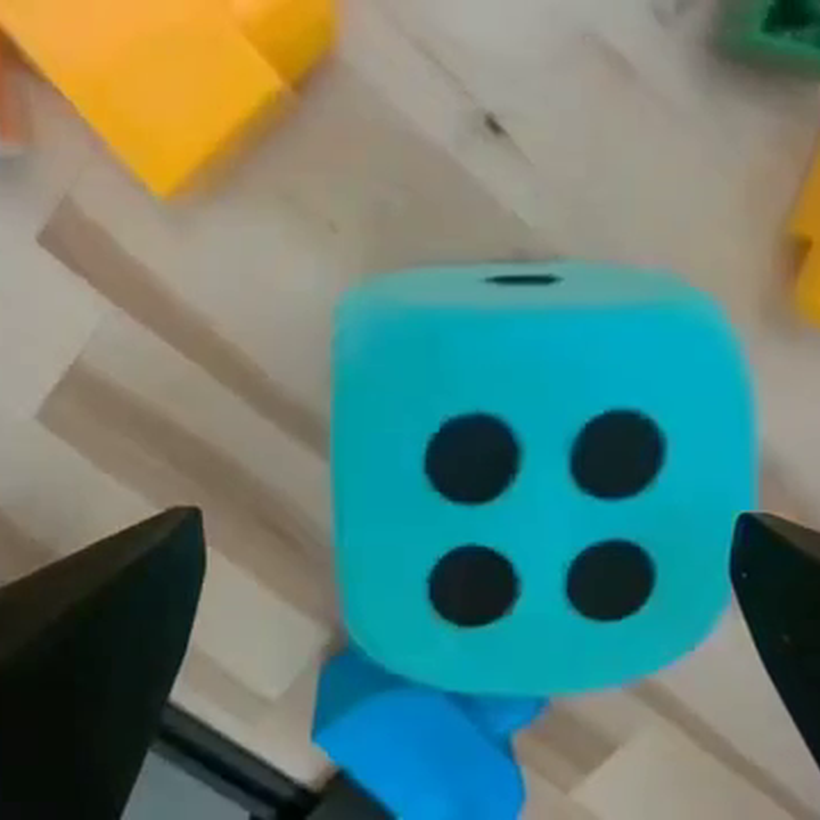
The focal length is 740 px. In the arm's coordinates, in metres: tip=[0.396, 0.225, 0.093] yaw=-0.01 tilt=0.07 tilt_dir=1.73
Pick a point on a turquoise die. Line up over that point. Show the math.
Turquoise die: at (547, 440)
Spot straight below the gripper: (466, 483)
Error right in the image ≈ 0.014 m
Error up in the image ≈ 0.008 m
Image right, in the arm's axes = (cos(yaw), sin(yaw)) = (cos(-0.01), sin(-0.01)) = (1.000, -0.010)
Image up, in the arm's axes = (-sin(yaw), cos(yaw)) = (0.010, 1.000)
Move = error right * image right + error up * image up = 0.014 * (1.000, -0.010) + 0.008 * (0.010, 1.000) = (0.014, 0.008) m
Target = tip + move = (0.396, 0.225) + (0.014, 0.008) = (0.410, 0.233) m
Distance to move = sqrt(0.014^2 + 0.008^2) = 0.016 m
Lined up before the move (within 0.02 m)? 0.016 < 0.02, so yes
